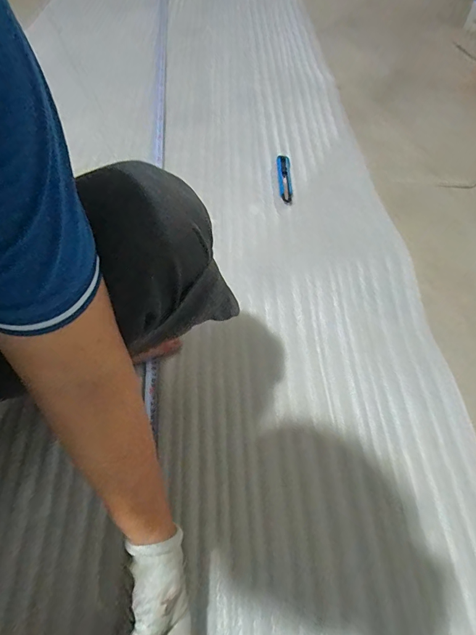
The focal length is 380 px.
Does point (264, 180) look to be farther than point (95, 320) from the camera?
Yes

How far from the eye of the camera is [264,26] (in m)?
1.483

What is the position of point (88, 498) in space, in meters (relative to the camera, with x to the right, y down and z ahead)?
(-0.196, 0.237, 0.498)

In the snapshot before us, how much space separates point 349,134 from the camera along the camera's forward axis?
40.33 inches

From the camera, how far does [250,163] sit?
930 mm

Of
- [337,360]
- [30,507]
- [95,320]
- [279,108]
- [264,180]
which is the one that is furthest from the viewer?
[279,108]

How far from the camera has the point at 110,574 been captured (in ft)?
1.482

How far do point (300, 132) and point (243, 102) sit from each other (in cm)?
23.1

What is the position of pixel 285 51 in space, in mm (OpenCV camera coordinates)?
(169, -944, 1347)

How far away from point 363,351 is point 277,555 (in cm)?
31.7

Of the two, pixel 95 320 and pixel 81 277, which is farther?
pixel 95 320

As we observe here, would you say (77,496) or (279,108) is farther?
(279,108)

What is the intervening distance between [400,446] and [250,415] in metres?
0.210

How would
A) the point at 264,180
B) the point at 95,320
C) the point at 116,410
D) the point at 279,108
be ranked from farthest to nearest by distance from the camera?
the point at 279,108
the point at 264,180
the point at 116,410
the point at 95,320

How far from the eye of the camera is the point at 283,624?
41.6cm

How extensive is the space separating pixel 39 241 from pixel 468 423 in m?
0.583

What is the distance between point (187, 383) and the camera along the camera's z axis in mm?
582

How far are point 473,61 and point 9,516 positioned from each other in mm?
1698

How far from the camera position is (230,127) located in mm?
1045

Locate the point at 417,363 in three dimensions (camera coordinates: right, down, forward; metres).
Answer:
(0.277, 0.071, 0.588)

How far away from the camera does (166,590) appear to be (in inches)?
13.99

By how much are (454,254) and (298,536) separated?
59.4 centimetres

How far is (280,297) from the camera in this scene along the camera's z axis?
2.131 ft
